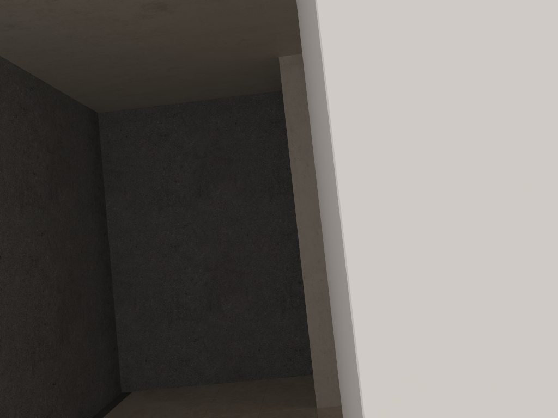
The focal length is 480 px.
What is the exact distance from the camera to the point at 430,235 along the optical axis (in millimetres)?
431

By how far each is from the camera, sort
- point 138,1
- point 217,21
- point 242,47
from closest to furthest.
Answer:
point 138,1 → point 217,21 → point 242,47

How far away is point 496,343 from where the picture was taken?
423mm

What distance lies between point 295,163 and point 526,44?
3.02 metres

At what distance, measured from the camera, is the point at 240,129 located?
14.1 ft

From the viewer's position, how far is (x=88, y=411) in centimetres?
361

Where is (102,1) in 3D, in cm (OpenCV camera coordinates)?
(-91, -107, 249)

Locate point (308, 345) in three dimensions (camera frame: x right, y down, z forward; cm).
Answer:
(25, 118, 415)

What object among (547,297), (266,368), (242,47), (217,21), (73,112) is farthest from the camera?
(266,368)

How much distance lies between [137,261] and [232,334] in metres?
1.06

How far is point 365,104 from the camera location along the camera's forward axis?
44 cm

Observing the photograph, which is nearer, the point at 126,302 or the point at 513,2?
the point at 513,2

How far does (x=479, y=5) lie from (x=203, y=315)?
13.2 feet

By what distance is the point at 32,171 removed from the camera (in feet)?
10.5

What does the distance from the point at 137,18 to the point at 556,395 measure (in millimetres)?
2795

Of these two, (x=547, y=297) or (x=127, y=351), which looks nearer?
(x=547, y=297)

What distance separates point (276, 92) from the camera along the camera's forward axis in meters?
4.29

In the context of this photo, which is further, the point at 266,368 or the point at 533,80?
the point at 266,368

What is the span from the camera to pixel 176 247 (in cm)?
427

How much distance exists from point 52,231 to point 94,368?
46.2 inches

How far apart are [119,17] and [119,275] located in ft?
7.79

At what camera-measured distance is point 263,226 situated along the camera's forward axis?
423 cm

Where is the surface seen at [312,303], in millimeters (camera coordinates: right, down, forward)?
(234, 661, 3381)
